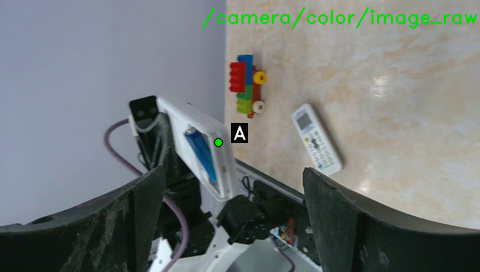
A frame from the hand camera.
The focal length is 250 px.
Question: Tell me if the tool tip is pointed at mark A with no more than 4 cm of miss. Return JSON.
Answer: {"estimate": true}

